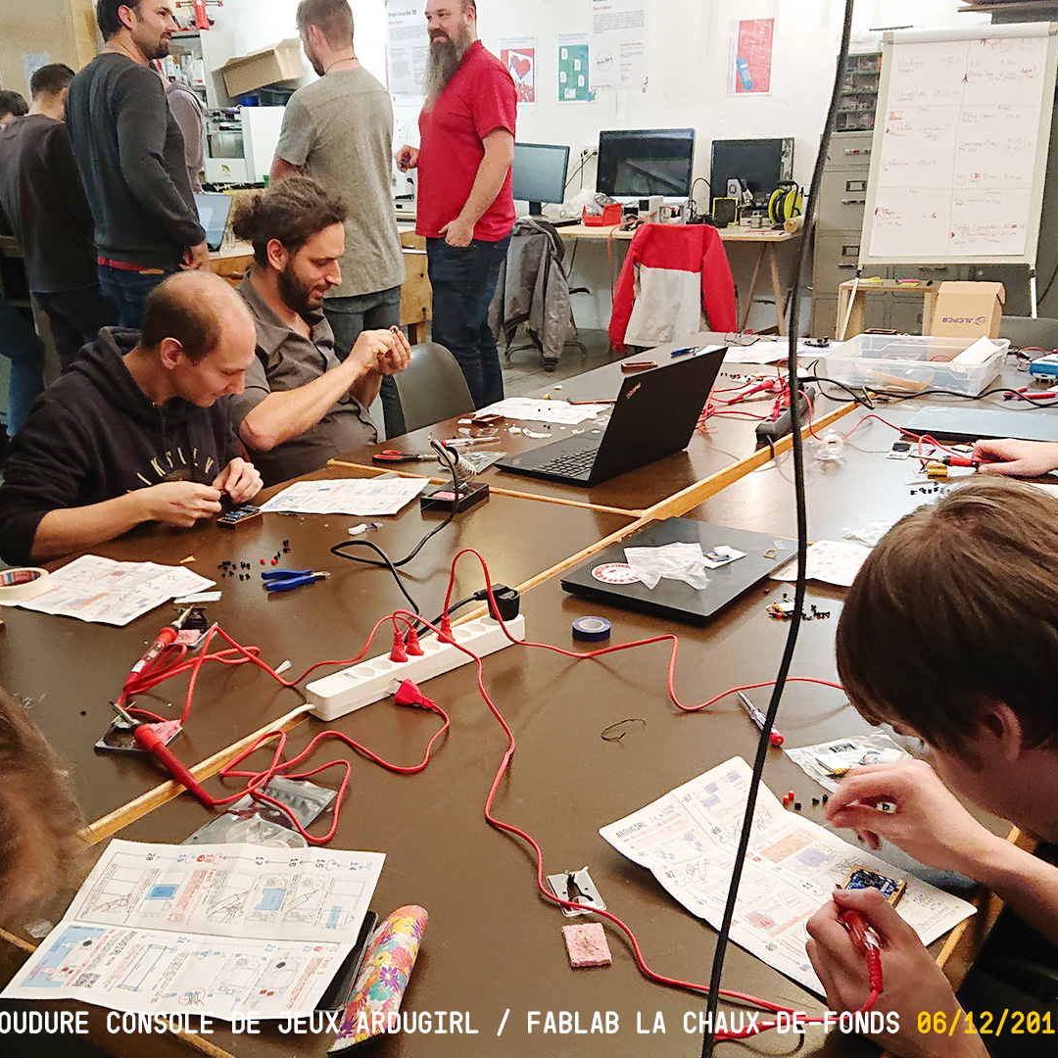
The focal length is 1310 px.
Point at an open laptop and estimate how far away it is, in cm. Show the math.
Location: (630, 426)
Edge pixels: (511, 473), (722, 365)
Size in pixels = sqrt((722 - 511)^2 + (473 - 365)^2) = 237 px
True size: about 41.6 cm
Distance = focal length * true size / size in pixels = 1310 * 41.6 / 237 = 229.9 cm
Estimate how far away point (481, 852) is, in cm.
123.5
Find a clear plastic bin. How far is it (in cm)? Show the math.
Location: (918, 361)
Edge pixels: (828, 360), (1002, 363)
Size in pixels = sqrt((1002 - 828)^2 + (363 - 360)^2) = 174 px
True size: about 39.4 cm
Distance = focal length * true size / size in pixels = 1310 * 39.4 / 174 = 296.6 cm
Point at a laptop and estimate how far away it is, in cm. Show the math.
Location: (677, 592)
Edge pixels: (562, 588), (795, 553)
Size in pixels = sqrt((795 - 562)^2 + (588 - 553)^2) = 236 px
True size: about 32.0 cm
Distance = focal length * true size / size in pixels = 1310 * 32.0 / 236 = 177.6 cm
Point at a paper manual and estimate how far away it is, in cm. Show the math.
Location: (203, 931)
Edge pixels: (0, 994), (368, 904)
Size in pixels = sqrt((368 - 0)^2 + (994 - 904)^2) = 379 px
True size: about 33.3 cm
Distance = focal length * true size / size in pixels = 1310 * 33.3 / 379 = 115.1 cm
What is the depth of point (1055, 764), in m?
1.08
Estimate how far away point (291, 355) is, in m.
2.67
